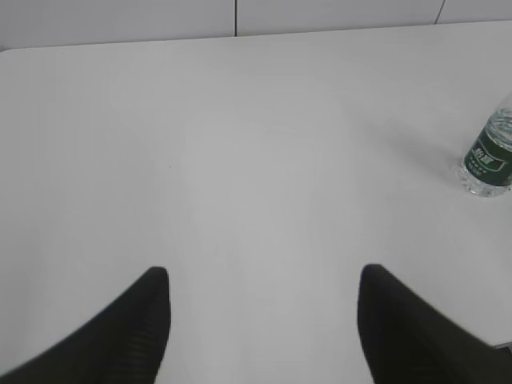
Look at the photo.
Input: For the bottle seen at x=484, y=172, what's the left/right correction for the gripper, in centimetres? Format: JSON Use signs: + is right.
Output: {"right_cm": 23.0}
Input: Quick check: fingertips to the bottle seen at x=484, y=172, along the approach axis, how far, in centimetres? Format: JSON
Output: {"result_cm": 28.7}
